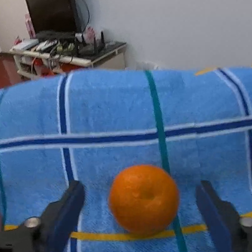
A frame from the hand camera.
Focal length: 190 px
What's the distance from my viewpoint to the blue checked towel seen at (113,114)?
The distance from the camera to the blue checked towel seen at (113,114) is 158 millimetres.
Check whether the width of the orange mandarin seen at (143,199) is under 20 millimetres. True or false?
False
What is the distance between the orange mandarin seen at (143,199) and the blue checked towel seen at (113,114), measured point to point?
The vector from the orange mandarin seen at (143,199) to the blue checked towel seen at (113,114) has a length of 74 millimetres.
Which is further off, the orange mandarin seen at (143,199) or the TV stand seen at (81,61)?
Between the orange mandarin seen at (143,199) and the TV stand seen at (81,61), the greater distance from the camera belongs to the TV stand.
